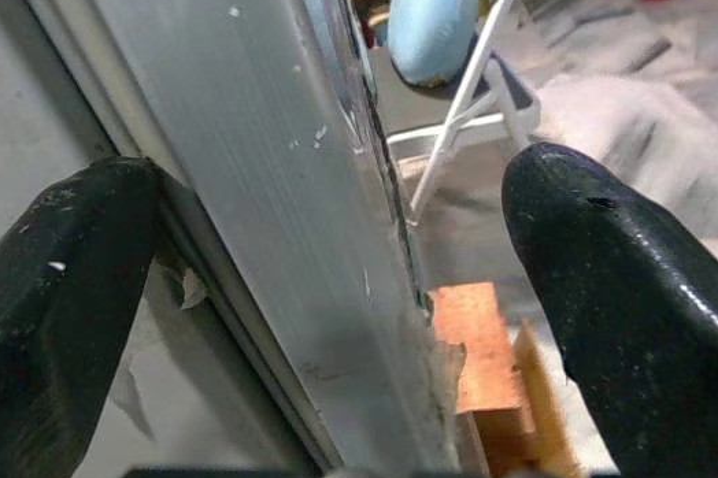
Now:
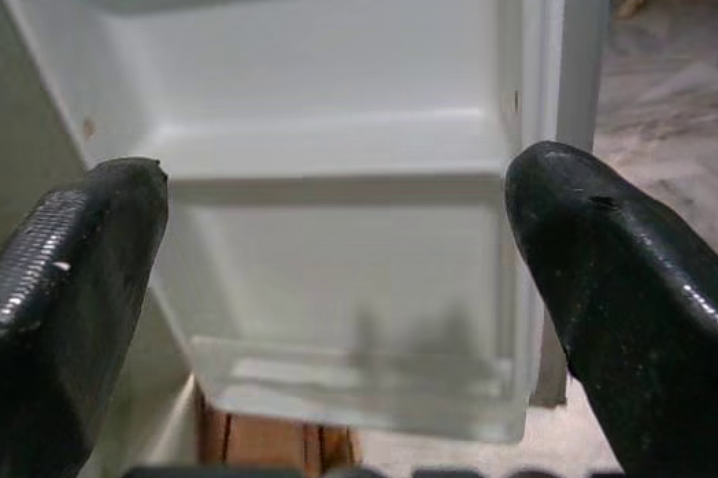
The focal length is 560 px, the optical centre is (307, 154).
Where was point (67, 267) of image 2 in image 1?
on the gripper
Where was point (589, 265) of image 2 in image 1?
on the gripper
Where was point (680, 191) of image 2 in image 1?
out of view
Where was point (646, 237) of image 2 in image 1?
on the gripper
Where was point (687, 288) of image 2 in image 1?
on the gripper
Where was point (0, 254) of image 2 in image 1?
on the gripper
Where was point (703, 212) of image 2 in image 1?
out of view
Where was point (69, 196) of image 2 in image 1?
on the gripper
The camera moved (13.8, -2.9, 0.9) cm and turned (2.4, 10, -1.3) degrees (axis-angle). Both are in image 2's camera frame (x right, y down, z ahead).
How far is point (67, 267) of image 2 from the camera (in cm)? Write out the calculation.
In image 1: it moves with the camera, so can't triangulate
Estimated depth ≈ 6.5 cm
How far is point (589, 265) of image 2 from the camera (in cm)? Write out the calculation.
In image 1: it moves with the camera, so can't triangulate
Estimated depth ≈ 7.8 cm
